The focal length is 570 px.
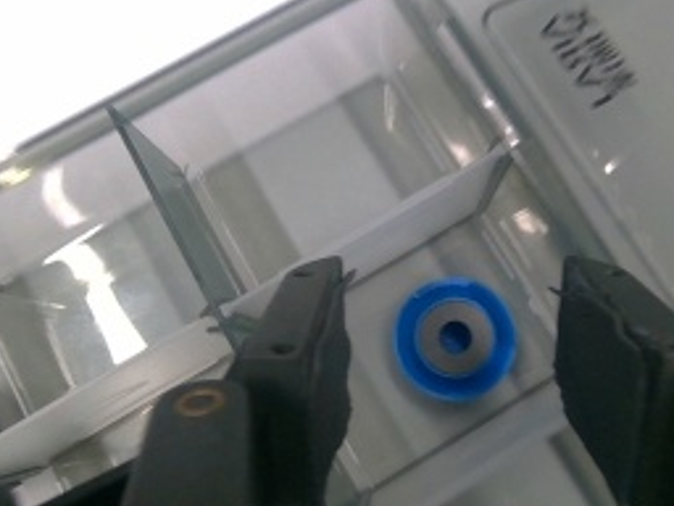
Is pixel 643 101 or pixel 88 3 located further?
pixel 88 3

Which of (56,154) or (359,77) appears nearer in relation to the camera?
(56,154)

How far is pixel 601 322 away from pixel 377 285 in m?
0.073

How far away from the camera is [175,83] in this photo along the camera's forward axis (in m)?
0.121

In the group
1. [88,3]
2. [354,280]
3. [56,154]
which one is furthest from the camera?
[88,3]

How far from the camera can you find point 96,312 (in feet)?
0.509

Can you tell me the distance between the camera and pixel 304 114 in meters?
0.158

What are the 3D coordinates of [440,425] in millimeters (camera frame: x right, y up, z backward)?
(26, -43, -139)

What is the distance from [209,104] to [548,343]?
0.100m

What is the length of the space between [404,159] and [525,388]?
0.221ft

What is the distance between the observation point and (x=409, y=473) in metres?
0.138

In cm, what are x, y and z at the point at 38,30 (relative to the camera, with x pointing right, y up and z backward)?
(-8.4, 6.3, -17.4)

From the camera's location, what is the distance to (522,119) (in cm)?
11.7

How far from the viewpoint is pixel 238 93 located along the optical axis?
5.31 inches

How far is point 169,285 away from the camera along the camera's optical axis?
15.4 cm

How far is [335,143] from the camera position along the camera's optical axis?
0.156 metres

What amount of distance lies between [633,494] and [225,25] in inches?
6.06
